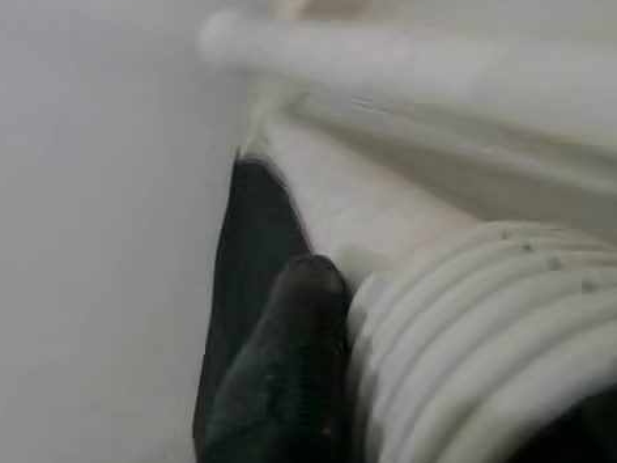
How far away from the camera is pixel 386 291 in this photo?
0.076 m

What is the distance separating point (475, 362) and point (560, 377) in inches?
0.41

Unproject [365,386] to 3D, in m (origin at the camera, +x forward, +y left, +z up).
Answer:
(0.073, -0.008, -0.021)

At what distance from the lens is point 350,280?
0.279 ft

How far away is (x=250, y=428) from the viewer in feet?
0.221

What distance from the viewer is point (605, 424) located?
6.6cm

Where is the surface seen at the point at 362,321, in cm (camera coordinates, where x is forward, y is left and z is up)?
(7.4, -0.8, -1.2)

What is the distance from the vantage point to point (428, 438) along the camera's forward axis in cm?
6.7

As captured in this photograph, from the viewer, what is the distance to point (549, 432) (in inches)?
2.44

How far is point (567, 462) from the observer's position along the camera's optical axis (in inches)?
2.40

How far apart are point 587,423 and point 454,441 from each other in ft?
0.055

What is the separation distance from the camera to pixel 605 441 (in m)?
0.066

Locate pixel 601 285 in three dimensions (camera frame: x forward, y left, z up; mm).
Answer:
(74, -42, -8)

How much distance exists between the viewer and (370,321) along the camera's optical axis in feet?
0.242
